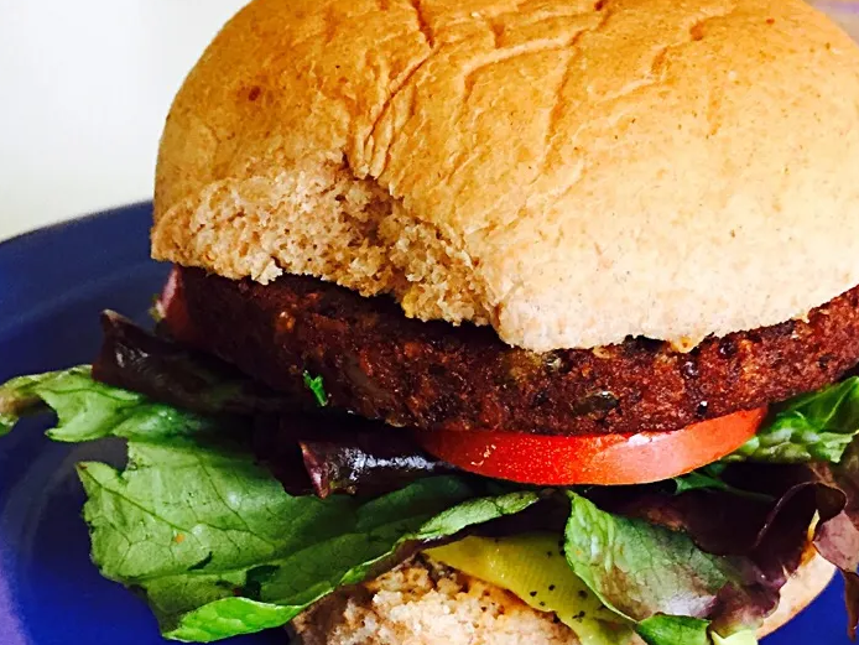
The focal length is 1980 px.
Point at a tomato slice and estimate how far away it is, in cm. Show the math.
Pixel: (593, 451)
Edge pixels: (430, 453), (756, 431)
Size in the image = √((756 - 430)² + (453 - 431)²) = 327 px
Actual size ≈ 4.6 cm
Depth = focal length × actual size / size in the image = 1980 × 4.6 / 327 = 27.9 cm
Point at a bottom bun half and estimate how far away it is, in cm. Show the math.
Pixel: (482, 640)
Edge pixels: (296, 644), (827, 584)
Size in the image = √((827 - 296)² + (644 - 584)²) = 534 px
Actual size ≈ 7.6 cm
Depth = focal length × actual size / size in the image = 1980 × 7.6 / 534 = 28.2 cm
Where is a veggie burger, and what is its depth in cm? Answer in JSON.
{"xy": [504, 323], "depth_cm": 25.4}
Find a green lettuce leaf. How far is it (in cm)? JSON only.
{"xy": [218, 506], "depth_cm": 29.1}
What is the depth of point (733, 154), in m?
0.258
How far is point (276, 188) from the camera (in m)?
0.270
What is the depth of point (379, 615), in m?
0.280
